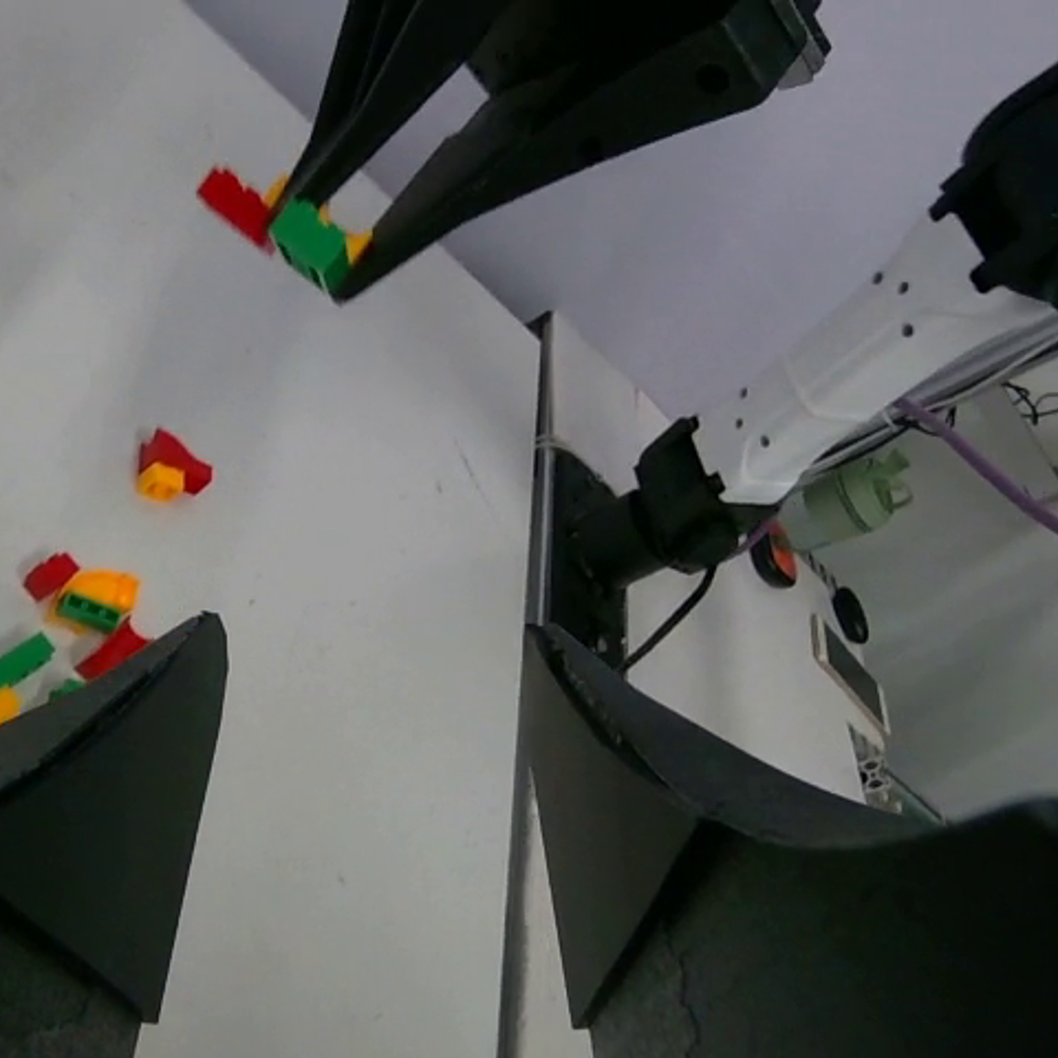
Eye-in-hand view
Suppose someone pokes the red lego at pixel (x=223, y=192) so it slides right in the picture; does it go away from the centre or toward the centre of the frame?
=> toward the centre
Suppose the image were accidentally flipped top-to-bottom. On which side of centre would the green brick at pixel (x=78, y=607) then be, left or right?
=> left
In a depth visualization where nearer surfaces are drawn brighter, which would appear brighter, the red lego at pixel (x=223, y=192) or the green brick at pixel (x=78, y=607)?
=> the red lego
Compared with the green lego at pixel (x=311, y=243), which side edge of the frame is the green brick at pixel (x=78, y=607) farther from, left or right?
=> right
